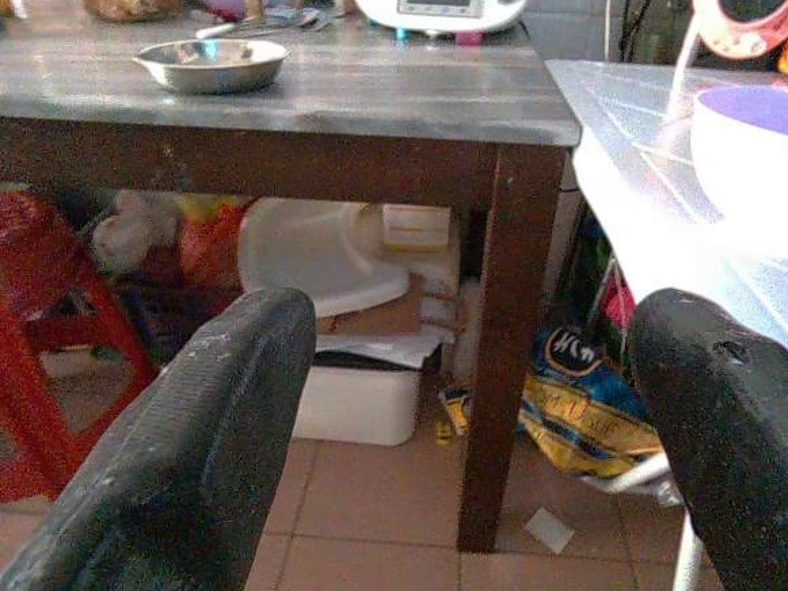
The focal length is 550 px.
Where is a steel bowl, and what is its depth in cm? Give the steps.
Location: (239, 72)
Opposite edges: (144, 66), (280, 66)
Size in the image = 280 - 144 = 136 px
Real size ≈ 11.7 cm
Distance = focal length × real size / size in the image = 550 × 11.7 / 136 = 47.3 cm
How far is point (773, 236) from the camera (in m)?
0.270
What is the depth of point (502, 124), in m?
0.468
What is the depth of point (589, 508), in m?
0.943
